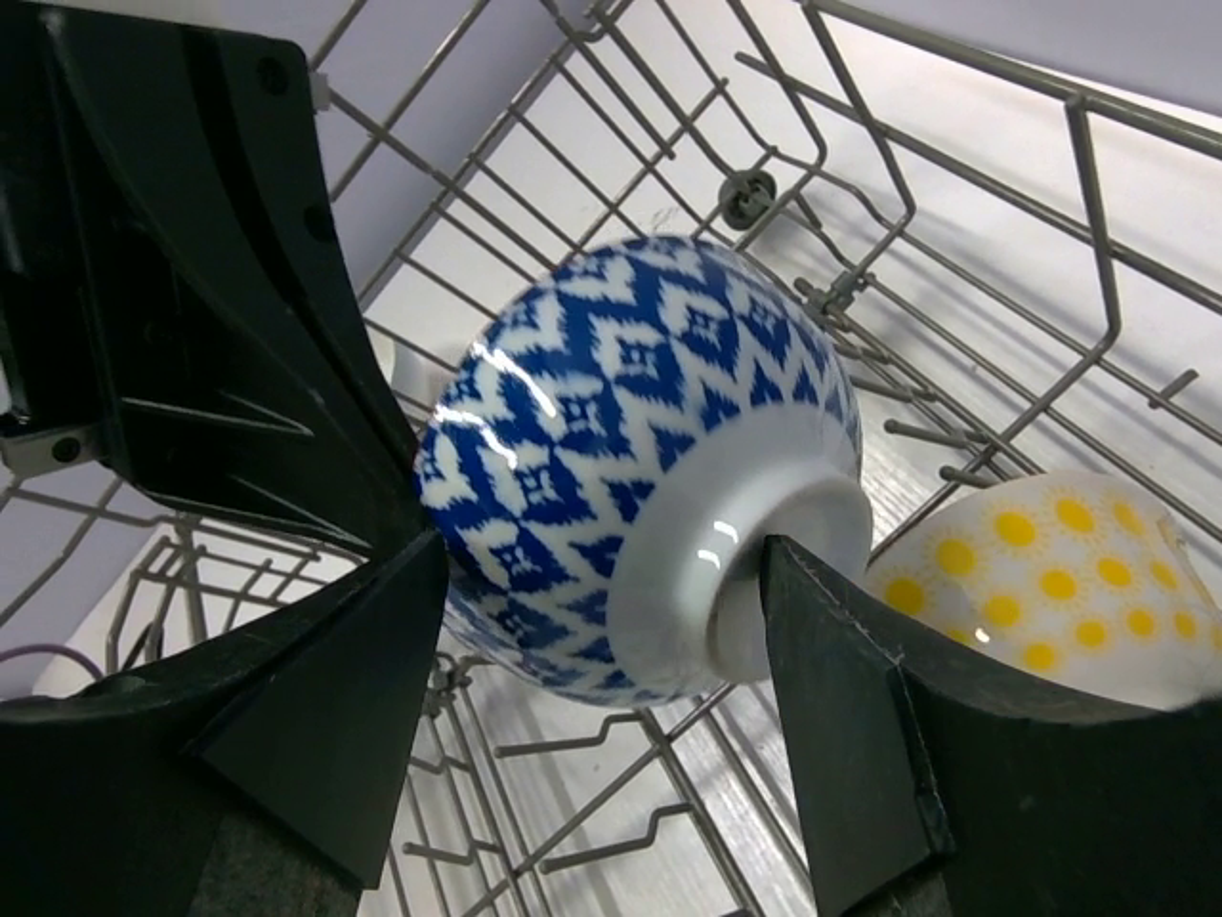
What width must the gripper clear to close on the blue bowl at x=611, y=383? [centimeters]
Approximately 9 cm.
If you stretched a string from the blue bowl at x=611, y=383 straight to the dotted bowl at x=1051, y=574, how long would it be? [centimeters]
Approximately 12 cm.
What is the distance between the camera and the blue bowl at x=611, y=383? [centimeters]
Approximately 13 cm.
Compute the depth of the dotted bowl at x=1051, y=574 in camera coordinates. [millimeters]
Approximately 180 mm.
